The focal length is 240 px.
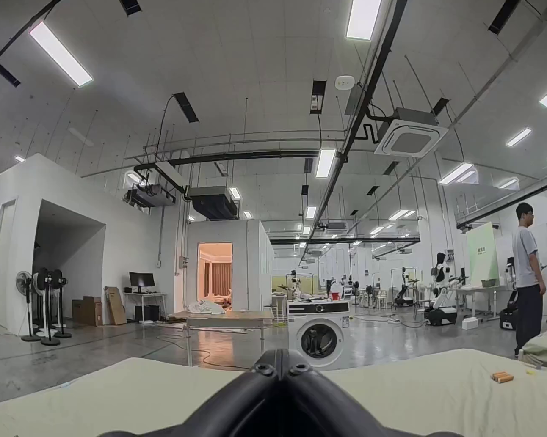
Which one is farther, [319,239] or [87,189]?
[319,239]

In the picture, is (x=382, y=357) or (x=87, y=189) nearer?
(x=382, y=357)

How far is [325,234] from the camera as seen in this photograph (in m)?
9.01

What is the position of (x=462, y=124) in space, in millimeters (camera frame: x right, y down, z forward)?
(5530, -3011, 5345)

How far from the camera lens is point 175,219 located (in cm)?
692.4

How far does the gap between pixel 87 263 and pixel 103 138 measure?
404.0 cm

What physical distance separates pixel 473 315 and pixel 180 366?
5.32 metres

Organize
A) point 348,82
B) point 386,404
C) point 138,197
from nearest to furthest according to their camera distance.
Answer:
1. point 386,404
2. point 348,82
3. point 138,197

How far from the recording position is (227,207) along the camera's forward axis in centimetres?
686.3

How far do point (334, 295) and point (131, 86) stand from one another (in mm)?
6045

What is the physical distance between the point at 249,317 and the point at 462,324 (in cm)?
402.3

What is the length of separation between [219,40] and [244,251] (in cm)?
570.3

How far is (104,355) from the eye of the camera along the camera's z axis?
2361mm

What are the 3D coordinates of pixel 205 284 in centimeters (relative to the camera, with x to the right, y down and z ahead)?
(-217.3, 206.0, 726.3)

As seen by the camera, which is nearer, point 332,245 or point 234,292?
point 234,292

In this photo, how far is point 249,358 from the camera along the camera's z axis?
9.521ft

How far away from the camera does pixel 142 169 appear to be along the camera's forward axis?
5.12 metres

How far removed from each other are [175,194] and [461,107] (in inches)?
341.00

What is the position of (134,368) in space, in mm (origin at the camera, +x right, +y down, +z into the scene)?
(-714, 728, 911)

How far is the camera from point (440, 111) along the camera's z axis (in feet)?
16.68

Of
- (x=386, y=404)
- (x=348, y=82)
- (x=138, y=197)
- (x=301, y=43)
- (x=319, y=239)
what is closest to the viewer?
(x=386, y=404)

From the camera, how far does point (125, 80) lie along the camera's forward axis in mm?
4304

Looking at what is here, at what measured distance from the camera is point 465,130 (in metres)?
5.52
